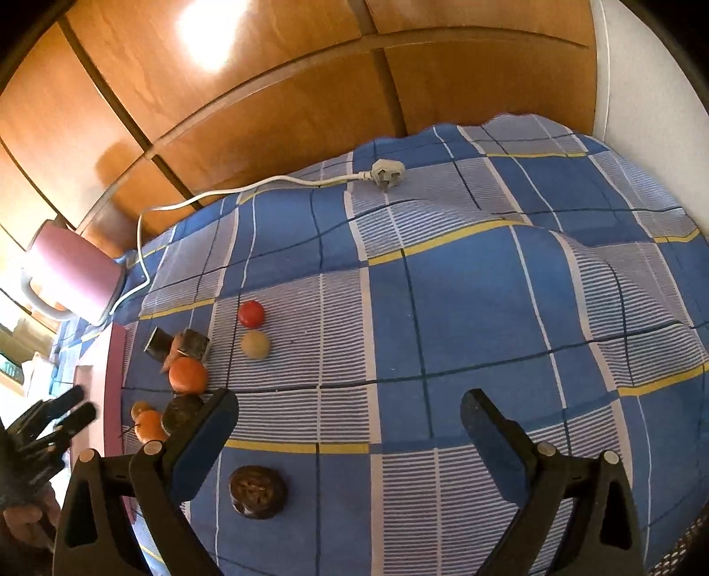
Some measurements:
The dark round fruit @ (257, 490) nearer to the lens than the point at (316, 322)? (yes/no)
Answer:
yes
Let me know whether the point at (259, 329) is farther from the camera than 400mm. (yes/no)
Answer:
no
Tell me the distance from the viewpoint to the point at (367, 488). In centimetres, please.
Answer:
That's 14.8cm.
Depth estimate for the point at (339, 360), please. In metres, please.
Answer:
About 0.203m.
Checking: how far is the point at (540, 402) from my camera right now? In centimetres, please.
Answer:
It's roughly 13.9cm from the lens.
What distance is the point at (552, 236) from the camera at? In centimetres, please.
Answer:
Around 16.1cm.
